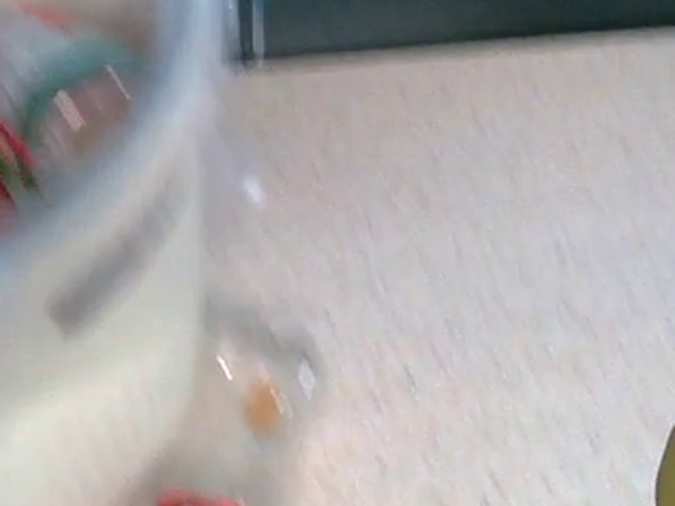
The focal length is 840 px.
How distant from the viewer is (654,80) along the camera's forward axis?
2.192 feet

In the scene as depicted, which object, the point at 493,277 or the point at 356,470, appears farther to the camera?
the point at 493,277

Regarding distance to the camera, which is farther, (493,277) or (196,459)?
(493,277)

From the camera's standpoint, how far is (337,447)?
496mm

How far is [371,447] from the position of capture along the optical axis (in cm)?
49.8

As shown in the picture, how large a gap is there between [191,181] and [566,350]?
33.4 cm

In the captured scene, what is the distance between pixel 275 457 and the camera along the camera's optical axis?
489 millimetres

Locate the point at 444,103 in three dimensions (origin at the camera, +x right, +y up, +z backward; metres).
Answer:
(0.081, 0.114, -0.639)

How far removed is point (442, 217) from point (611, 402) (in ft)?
0.51

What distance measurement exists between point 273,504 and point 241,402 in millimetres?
61

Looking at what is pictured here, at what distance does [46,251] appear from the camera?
0.21 metres

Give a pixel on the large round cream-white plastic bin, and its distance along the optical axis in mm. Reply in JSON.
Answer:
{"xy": [13, 359], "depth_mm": 241}

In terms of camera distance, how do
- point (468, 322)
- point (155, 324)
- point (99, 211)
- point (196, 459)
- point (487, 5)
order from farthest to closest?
point (487, 5) → point (468, 322) → point (196, 459) → point (155, 324) → point (99, 211)

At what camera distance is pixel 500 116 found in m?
0.64

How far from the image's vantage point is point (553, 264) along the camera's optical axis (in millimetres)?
572

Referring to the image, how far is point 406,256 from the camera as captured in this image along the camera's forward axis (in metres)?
0.57

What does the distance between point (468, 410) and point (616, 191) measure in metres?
0.20

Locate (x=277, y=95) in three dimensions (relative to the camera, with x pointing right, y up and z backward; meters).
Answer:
(-0.046, 0.121, -0.633)
